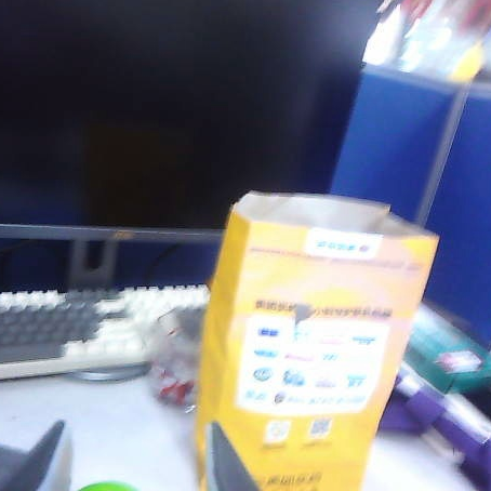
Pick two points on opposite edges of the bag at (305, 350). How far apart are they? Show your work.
Real size ≈ 16.9 cm
Opposite edges: (203, 323), (395, 375)
Size in pixels = sqrt((395 - 203)^2 + (375 - 323)^2) = 199 px
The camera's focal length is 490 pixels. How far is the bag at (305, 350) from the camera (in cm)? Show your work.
Distance from the camera = focal length * real size / size in pixels = 490 * 16.9 / 199 = 41.6 cm
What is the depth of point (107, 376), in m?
0.588
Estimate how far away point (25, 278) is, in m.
0.676
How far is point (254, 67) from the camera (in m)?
0.594
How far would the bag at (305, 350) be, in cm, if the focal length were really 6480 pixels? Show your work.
Distance from the camera = focal length * real size / size in pixels = 6480 * 16.9 / 199 = 550.3 cm
